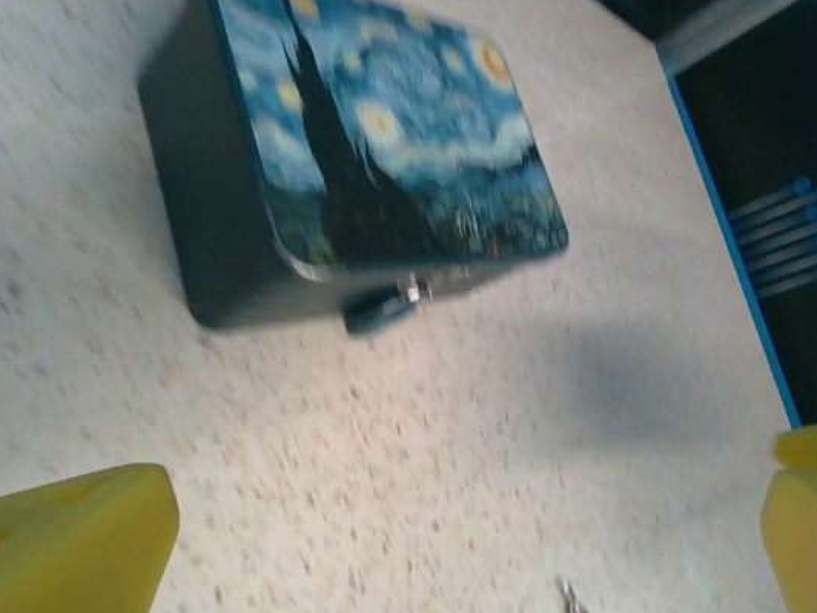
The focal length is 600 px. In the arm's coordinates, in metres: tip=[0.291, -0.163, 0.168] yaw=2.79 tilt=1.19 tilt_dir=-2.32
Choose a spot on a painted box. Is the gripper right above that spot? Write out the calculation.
Painted box: at (352, 169)
Going straight down, the gripper lands at: (124, 565)
Error right in the image ~ 0.017 m
Error up in the image ~ 0.130 m
Image right, in the arm's axes = (cos(yaw), sin(yaw)) = (cos(2.79), sin(2.79)) = (-0.939, 0.344)
Image up, in the arm's axes = (-sin(yaw), cos(yaw)) = (-0.344, -0.939)
Move = error right * image right + error up * image up = 0.017 * (-0.939, 0.344) + 0.130 * (-0.344, -0.939) = (-0.061, -0.116) m
New position = tip + move = (0.291, -0.163) + (-0.061, -0.116) = (0.230, -0.279) m
Distance to move = sqrt((-0.061)**2 + (-0.116)**2) = 0.131 m
Lined up (within 0.02 m)? 0.131 >= 0.02, so no
